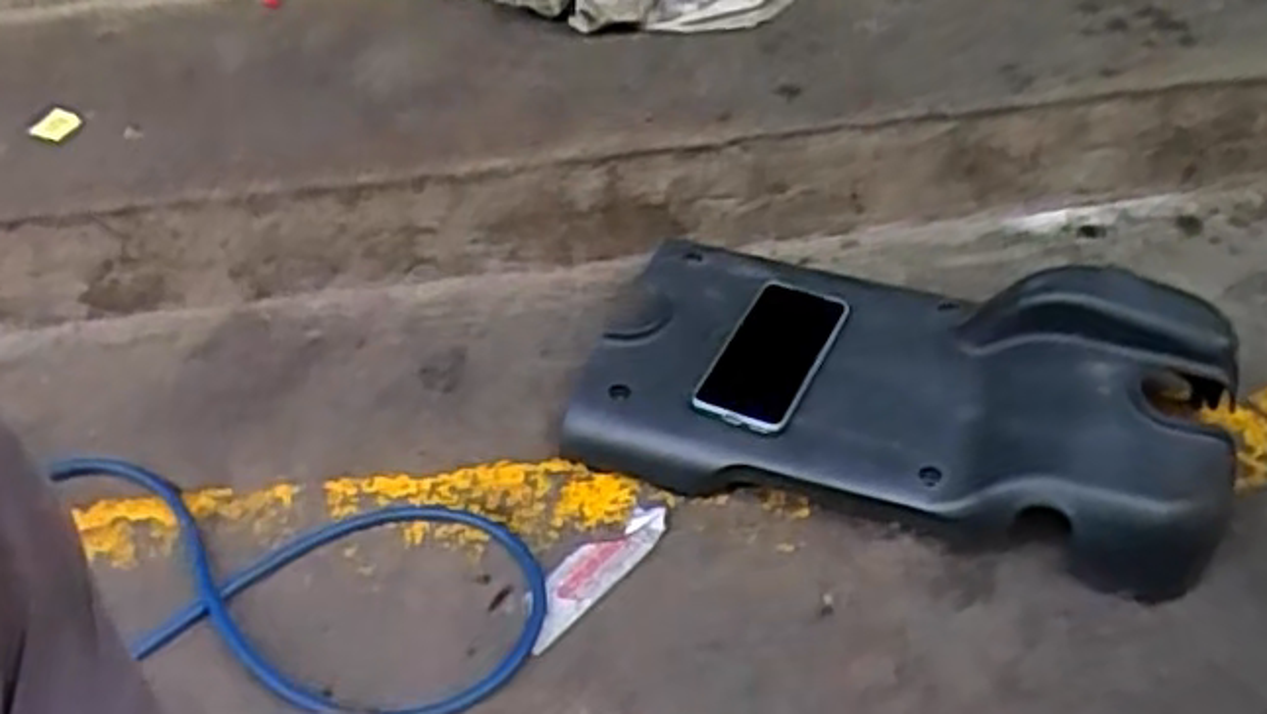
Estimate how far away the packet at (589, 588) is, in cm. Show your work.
Opposite edges: (532, 650), (666, 525)
Physical size ≈ 13.7 cm
Size in the image = √((666 − 532)² + (650 − 525)²) = 183 px
Focal length ≈ 1130 px
Depth = focal length × physical size ÷ size in the image = 1130 × 13.7 ÷ 183 = 84.6 cm
